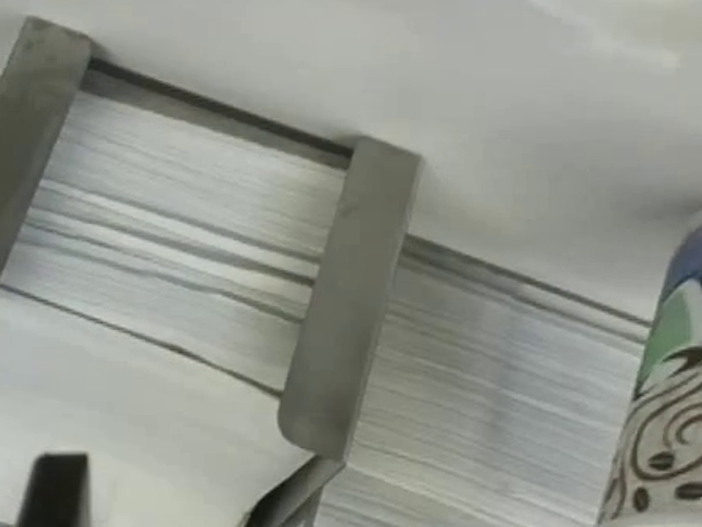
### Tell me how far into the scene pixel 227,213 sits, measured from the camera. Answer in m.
0.380 m

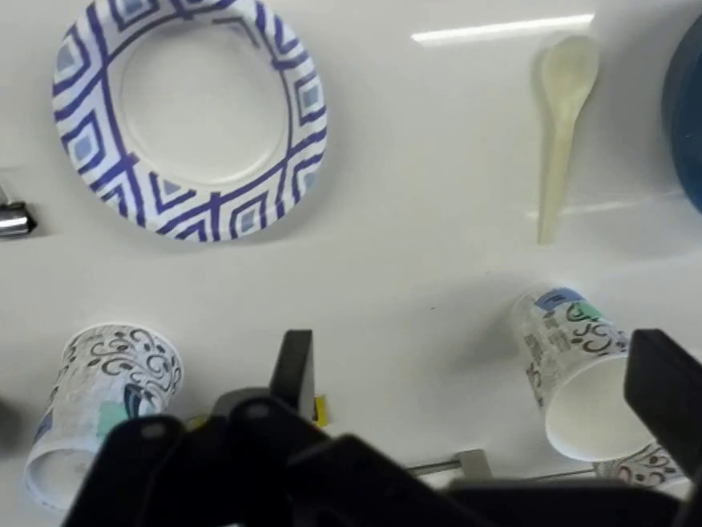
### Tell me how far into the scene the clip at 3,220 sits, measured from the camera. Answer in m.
0.379 m

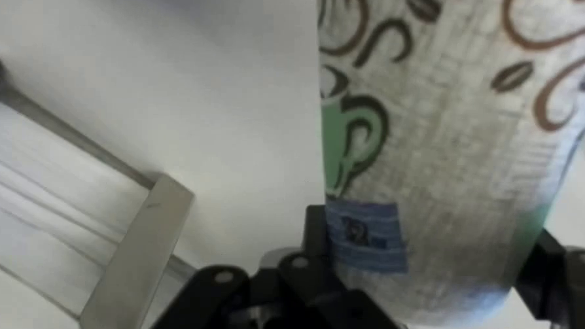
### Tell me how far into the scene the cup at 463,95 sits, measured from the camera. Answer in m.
0.096 m

